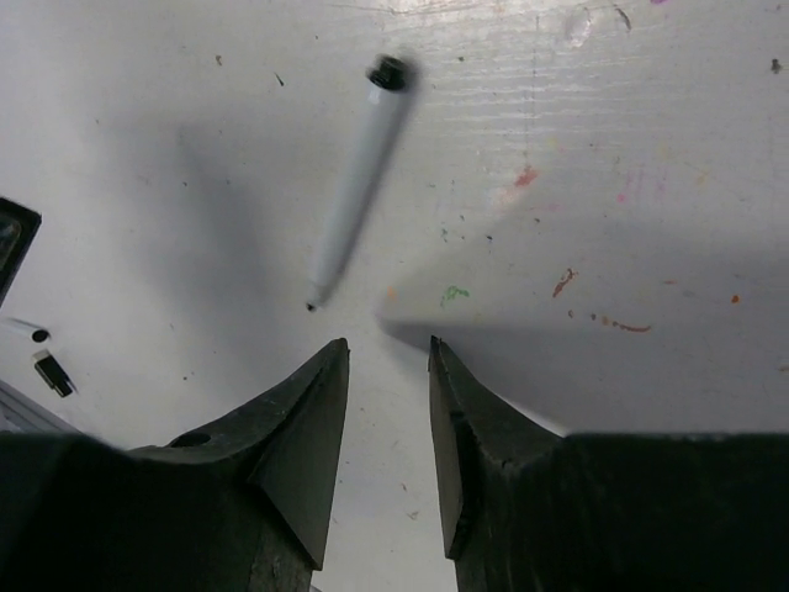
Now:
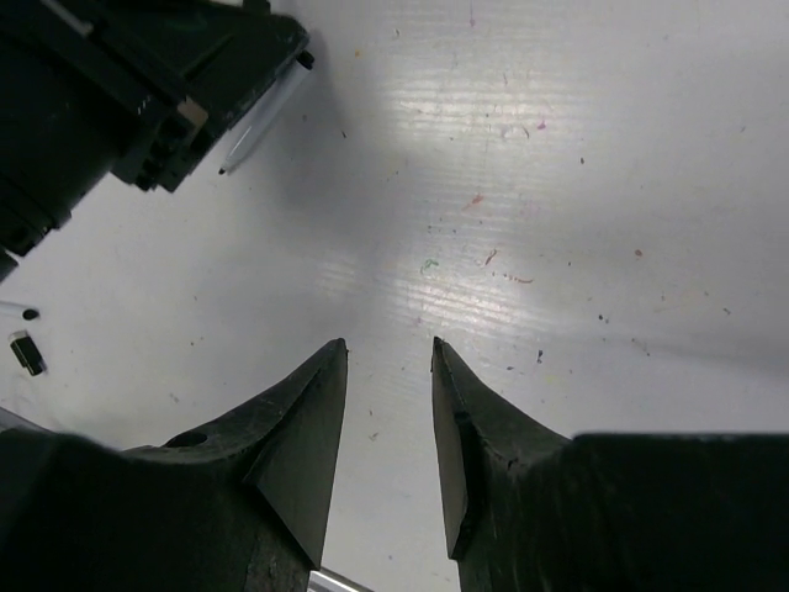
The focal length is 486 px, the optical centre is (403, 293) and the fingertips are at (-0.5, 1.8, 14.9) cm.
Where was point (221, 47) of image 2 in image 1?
out of view
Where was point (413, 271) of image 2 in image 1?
[429, 304]
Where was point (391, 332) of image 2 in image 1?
[412, 389]
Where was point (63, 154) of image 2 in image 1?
out of view
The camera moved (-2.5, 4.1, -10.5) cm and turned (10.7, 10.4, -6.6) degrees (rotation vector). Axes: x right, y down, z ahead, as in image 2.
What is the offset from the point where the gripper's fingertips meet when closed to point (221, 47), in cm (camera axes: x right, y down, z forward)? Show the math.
Same point in image 1: out of view, so can't triangulate
Estimated depth: about 20.2 cm
Right of the camera: about -7.7 cm
Down from the camera: about -10.3 cm
From the fingertips = (right, down, depth) - fingertips = (-7.7, -10.3, 20.2) - (-0.5, 1.8, 14.9) = (-7.2, -12.1, 5.3) cm
Between the fingers? no
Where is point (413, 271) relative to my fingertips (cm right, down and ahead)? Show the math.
Same point in image 1: (429, 304)
Lens distortion: small
Corrected for the turn = (429, 304) rotated by (-10.7, -10.4, 6.6) degrees = (333, 395)
Disparity in y = 395 - 271 = 124 px
Pixels from centre = 395 - 293 = 102 px
Depth = (focal length * move down - pixels from centre * move ahead) / disparity = (486 * 4.1 - 102 * (-10.5)) / 124 = (1992.6 - (-1071)) / 124 = 3063.6 / 124 = 24.7 cm
Right of the camera = (x - centre x) * depth / focal length = (413 - 403) * 24.7 / 486 = 0.5 cm
Down from the camera = (y - centre y) * depth / focal length = (271 - 293) * 24.7 / 486 = -1.1 cm
From the fingertips = (right, down, depth) - fingertips = (0.5, -1.1, 24.7) - (-0.5, 1.8, 14.9) = (1.0, -2.9, 9.8) cm
Between the fingers? no
